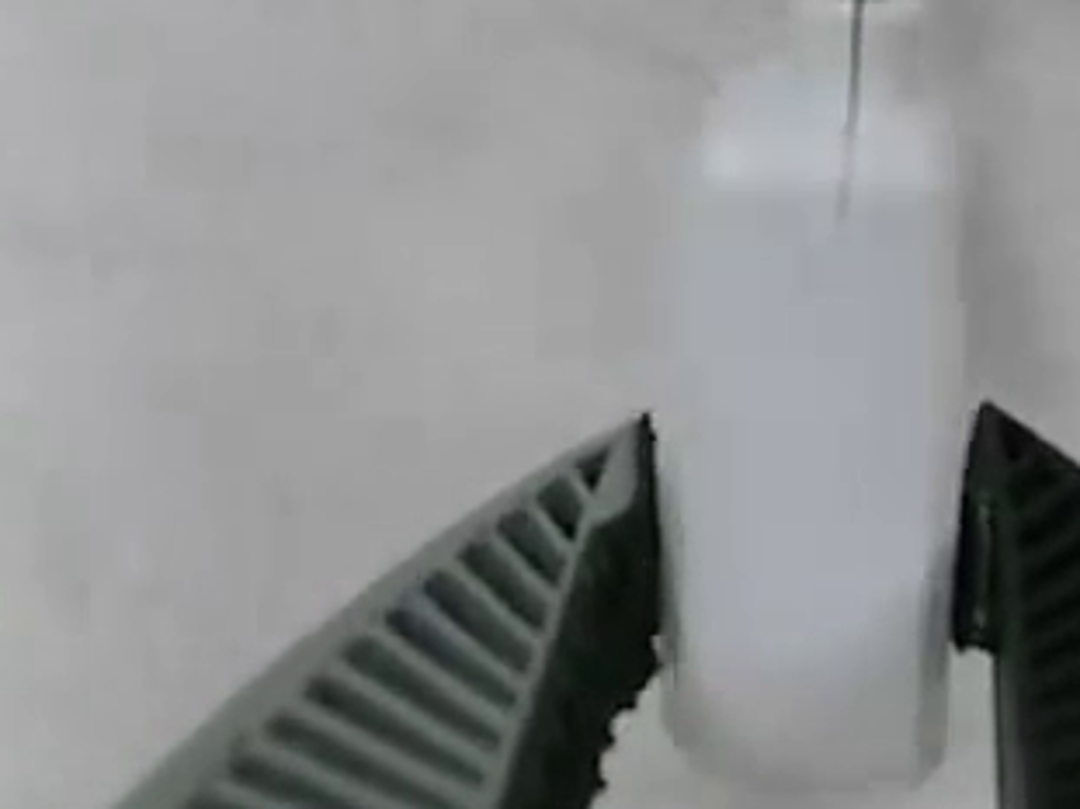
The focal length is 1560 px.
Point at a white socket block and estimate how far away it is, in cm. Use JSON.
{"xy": [814, 397], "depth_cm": 11.2}
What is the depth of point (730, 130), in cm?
11.1
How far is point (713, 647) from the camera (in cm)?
11.8
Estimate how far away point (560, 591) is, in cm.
10.3
